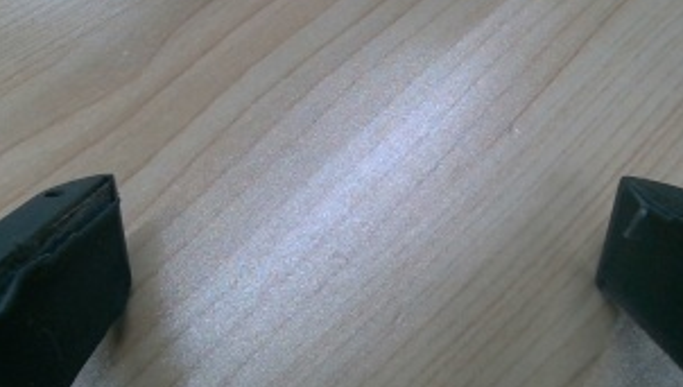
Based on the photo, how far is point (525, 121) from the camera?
4.56 inches

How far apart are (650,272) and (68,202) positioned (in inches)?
3.39

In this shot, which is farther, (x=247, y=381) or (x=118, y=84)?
(x=118, y=84)

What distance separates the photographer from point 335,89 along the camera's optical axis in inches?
4.61

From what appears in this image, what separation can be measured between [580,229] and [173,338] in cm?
8.7

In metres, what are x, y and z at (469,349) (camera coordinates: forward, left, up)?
(0.095, -0.025, -0.030)

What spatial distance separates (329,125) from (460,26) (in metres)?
0.045

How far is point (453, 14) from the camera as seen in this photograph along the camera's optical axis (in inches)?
5.03

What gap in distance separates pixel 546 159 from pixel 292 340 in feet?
0.225

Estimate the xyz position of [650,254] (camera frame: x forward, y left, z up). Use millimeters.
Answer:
(72, -45, -9)

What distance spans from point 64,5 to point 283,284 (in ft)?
0.302

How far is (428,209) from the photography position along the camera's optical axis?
0.347ft

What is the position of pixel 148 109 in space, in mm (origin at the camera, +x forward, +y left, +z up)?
(113, 45, 19)

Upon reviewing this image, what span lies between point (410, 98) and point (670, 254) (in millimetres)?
65

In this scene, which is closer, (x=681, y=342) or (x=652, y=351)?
(x=681, y=342)

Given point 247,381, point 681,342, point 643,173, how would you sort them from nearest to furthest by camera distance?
point 681,342 → point 247,381 → point 643,173

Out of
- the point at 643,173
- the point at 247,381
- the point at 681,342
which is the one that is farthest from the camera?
the point at 643,173

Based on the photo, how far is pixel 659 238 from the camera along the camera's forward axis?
2.75 inches

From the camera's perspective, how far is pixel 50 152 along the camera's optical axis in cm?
10.7

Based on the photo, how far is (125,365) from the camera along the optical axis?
0.298ft

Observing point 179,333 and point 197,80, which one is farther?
point 197,80

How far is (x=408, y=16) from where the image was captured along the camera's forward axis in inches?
4.99

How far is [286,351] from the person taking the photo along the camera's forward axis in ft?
0.305
